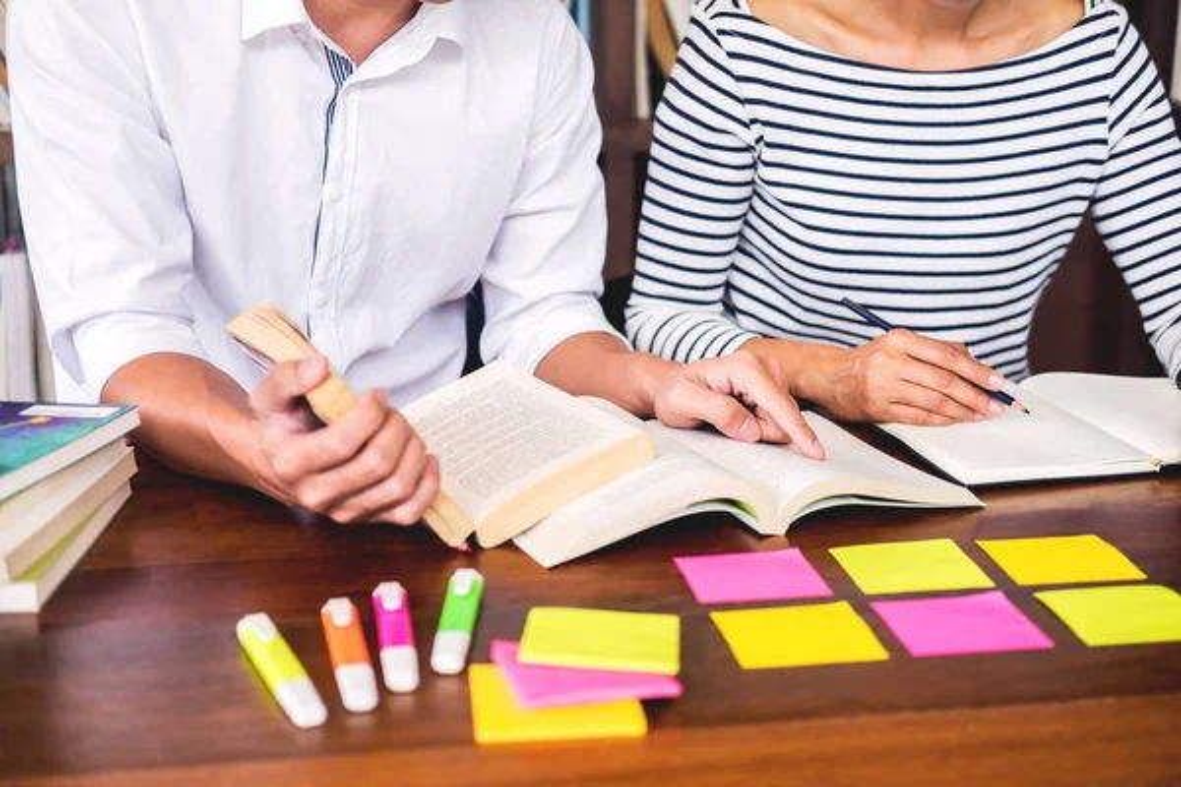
Of the pen @ (890, 327) and the pink sticky note @ (575, 683), the more remote from the camera is the pen.
